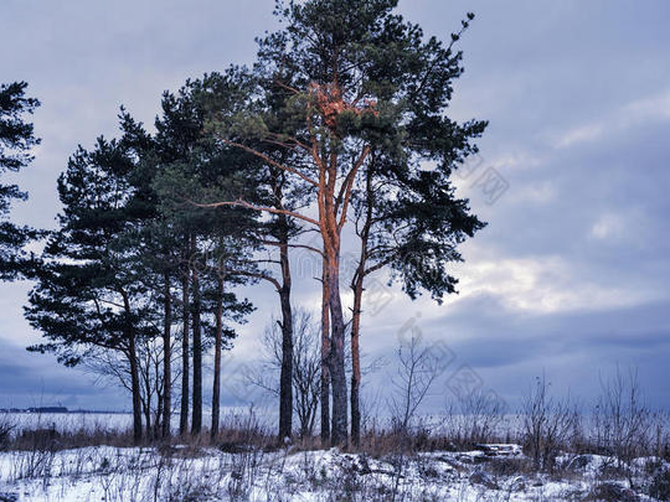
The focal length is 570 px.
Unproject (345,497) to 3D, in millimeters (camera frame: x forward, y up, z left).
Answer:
(8407, -3661, -156)

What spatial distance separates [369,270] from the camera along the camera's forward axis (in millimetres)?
17487

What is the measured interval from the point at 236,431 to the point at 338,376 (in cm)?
389

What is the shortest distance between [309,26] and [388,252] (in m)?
6.94

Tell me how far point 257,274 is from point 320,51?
7.08 meters

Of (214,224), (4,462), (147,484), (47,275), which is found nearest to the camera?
(147,484)

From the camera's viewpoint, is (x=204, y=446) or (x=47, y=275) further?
(x=47, y=275)

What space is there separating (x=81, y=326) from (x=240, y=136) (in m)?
12.2

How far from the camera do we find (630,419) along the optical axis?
11263mm

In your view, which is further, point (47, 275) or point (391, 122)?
point (47, 275)

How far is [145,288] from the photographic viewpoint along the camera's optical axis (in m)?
21.6

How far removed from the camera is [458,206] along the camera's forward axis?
16555 mm

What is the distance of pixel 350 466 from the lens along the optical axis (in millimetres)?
10243

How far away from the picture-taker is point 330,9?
1495cm

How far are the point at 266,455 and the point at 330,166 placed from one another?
26.7ft

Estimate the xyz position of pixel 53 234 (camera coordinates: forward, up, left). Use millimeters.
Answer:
(22335, 640, 11086)

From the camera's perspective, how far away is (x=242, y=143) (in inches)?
614

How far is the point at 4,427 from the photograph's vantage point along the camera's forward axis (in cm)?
1223

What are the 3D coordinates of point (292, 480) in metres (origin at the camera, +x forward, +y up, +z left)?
(9.12, -3.69, 0.69)

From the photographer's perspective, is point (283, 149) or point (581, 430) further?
point (283, 149)

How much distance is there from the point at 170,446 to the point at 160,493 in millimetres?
4463

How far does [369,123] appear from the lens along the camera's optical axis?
13525 millimetres

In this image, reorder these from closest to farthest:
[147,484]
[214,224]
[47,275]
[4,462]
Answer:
[147,484], [4,462], [214,224], [47,275]
